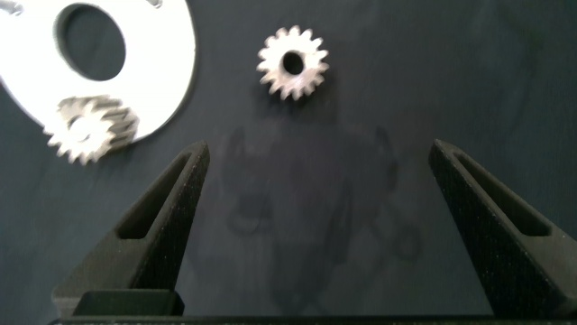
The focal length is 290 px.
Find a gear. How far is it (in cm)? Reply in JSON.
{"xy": [291, 60], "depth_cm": 19.8}
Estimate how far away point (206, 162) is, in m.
0.124
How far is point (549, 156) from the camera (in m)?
0.215
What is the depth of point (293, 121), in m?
0.213
